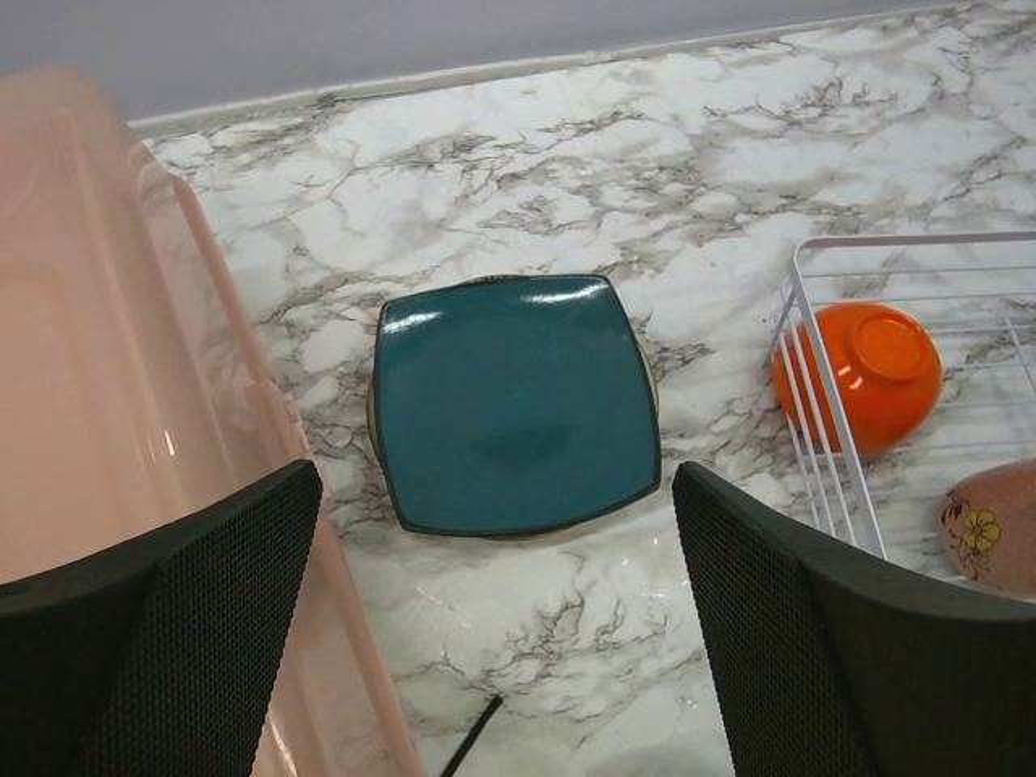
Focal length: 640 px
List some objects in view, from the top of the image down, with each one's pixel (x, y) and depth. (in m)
1. white wire dish rack: [975, 293], 0.526 m
2. orange bowl: [887, 369], 0.399 m
3. pink plastic bin: [138, 394], 0.244 m
4. teal square plate: [499, 407], 0.435 m
5. brown floral cup: [988, 522], 0.383 m

